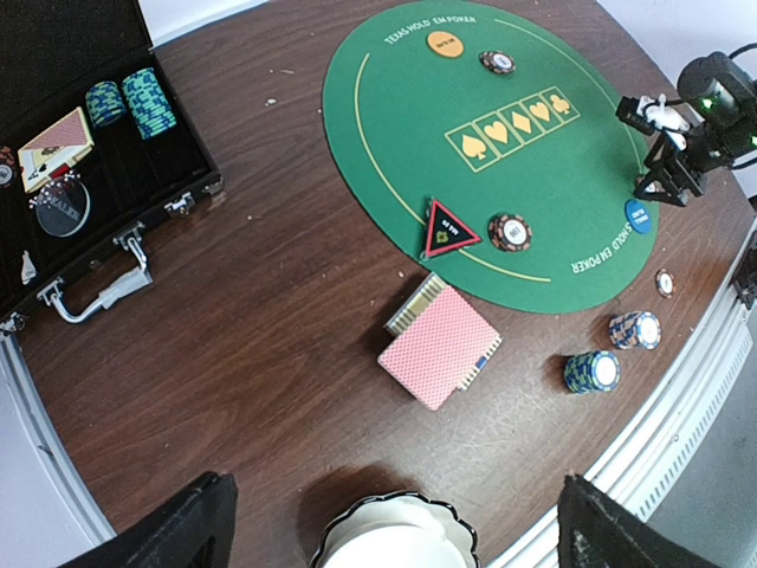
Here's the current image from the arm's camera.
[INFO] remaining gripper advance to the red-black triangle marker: 305mm
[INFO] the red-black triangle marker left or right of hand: Right
